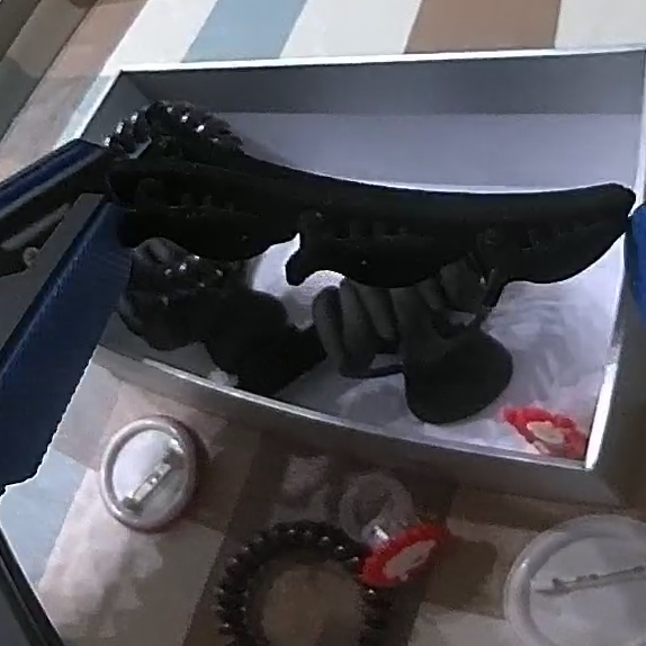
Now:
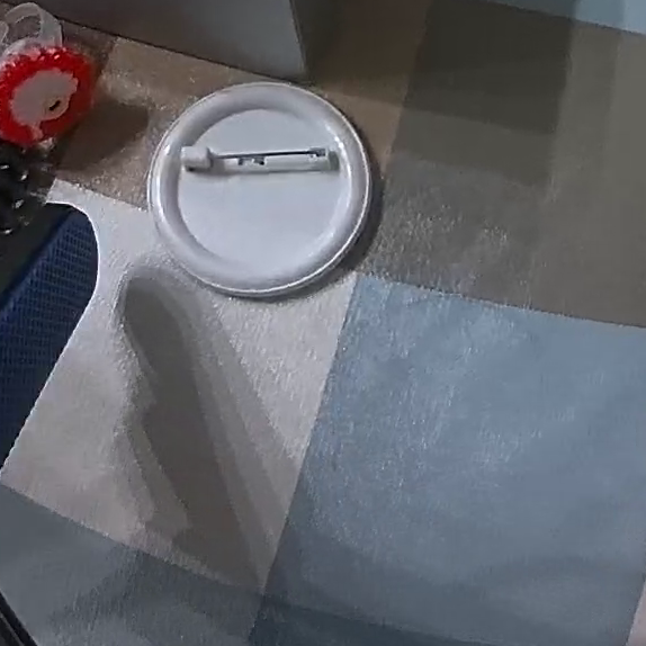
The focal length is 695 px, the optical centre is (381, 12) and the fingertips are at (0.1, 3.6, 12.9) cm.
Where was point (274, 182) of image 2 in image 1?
[606, 590]
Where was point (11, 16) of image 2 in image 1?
[359, 480]
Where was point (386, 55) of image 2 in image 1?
out of view
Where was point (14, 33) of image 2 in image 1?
[364, 495]
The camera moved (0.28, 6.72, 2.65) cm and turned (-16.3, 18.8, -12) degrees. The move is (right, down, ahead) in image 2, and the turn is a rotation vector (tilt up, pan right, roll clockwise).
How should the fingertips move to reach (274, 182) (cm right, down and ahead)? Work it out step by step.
Match in image 1: (606, 590)
Lens distortion: too large to triangulate
Depth ≈ 12.5 cm
Right of the camera = (x - centre x) * depth / focal length = (274 - 381) * 12.5 / 695 = -1.9 cm
Down from the camera = (y - centre y) * depth / focal length = (182 - 12) * 12.5 / 695 = 3.1 cm
Offset = (right, down, depth) - fingertips = (-1.9, 3.1, 12.5) - (0.1, 3.6, 12.9) = (-2.0, -0.5, -0.4) cm
Between the fingers? maybe
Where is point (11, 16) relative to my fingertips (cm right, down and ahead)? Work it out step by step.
Match in image 1: (359, 480)
Lens distortion: too large to triangulate
Depth ≈ 13.8 cm
Right of the camera ≈ -8.2 cm
Down from the camera ≈ 0.1 cm
Offset = (right, down, depth) - fingertips = (-8.2, 0.1, 13.8) - (0.1, 3.6, 12.9) = (-8.3, -3.5, 0.9) cm
Between the fingers? no
